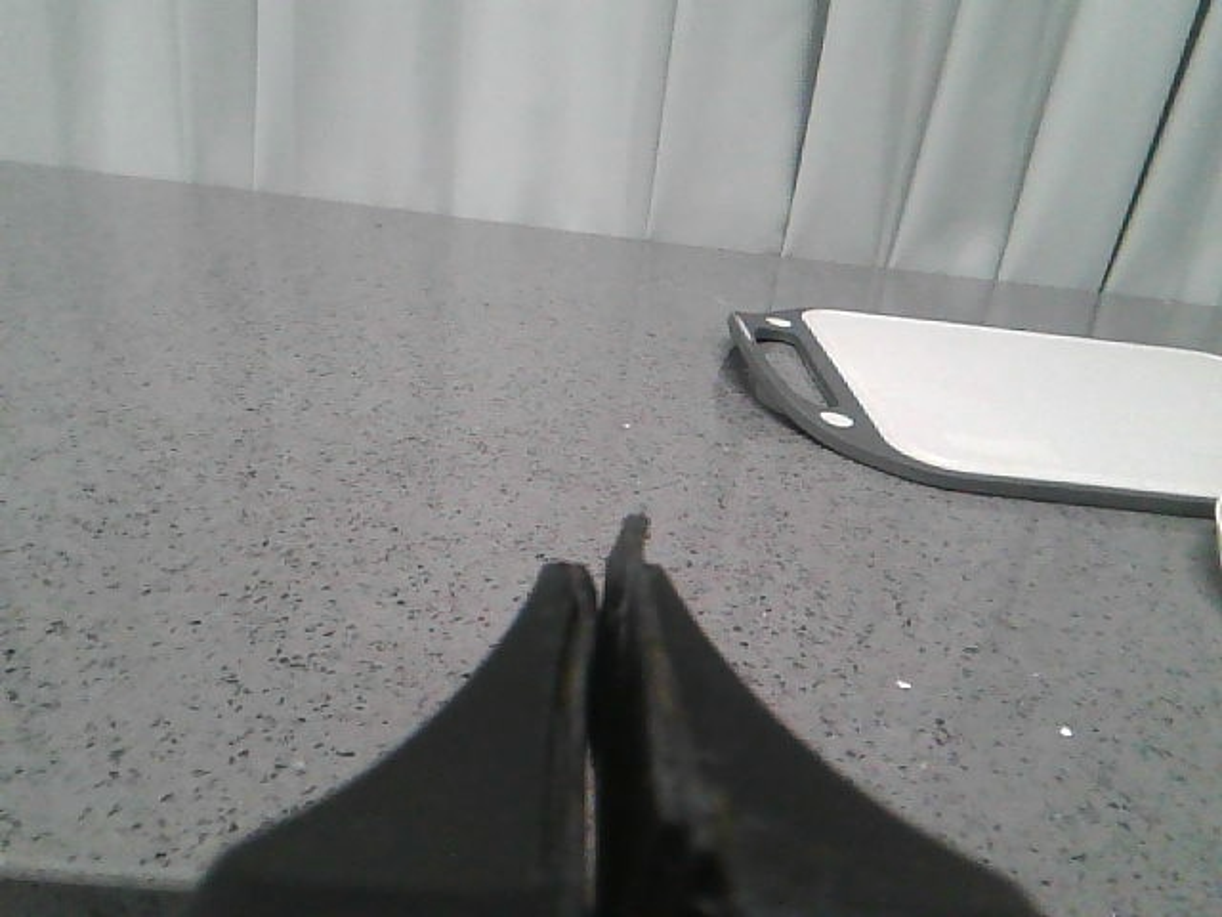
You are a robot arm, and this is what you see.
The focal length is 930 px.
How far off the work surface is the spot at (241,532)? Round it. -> About 0 in
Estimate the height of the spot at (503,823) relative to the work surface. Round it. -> About 5 in
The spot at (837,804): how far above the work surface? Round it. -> About 4 in
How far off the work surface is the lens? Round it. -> About 6 in
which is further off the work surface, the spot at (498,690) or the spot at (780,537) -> The spot at (498,690)
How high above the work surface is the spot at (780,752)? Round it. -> About 4 in
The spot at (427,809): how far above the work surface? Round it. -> About 4 in
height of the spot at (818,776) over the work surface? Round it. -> About 4 in
